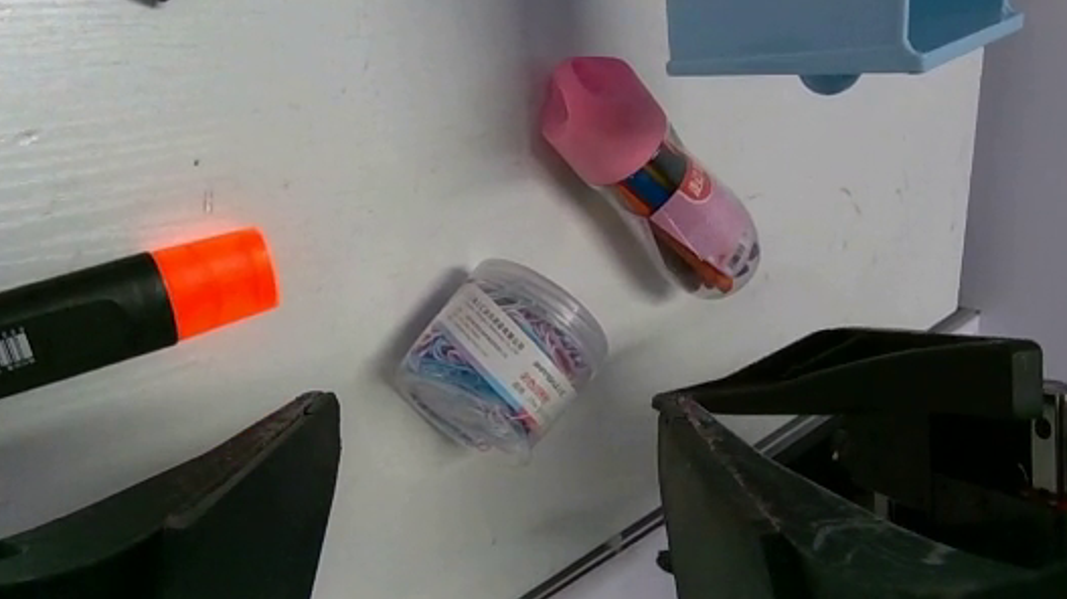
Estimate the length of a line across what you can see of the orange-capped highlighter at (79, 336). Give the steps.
Actual size ≈ 2.5 cm
Opposite edges: (61, 276), (89, 369)
Apparent size = sqrt((89 - 61)^2 + (369 - 276)^2) = 97 px
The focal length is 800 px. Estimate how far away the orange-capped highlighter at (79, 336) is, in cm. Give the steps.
Distance = focal length * actual size / apparent size = 800 * 2.5 / 97 = 20.6 cm
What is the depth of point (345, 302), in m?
0.275
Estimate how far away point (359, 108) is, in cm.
26.4
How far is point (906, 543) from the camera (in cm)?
8.1
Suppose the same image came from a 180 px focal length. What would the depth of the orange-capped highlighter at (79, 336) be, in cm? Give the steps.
Distance = focal length * actual size / apparent size = 180 * 2.5 / 97 = 4.6 cm
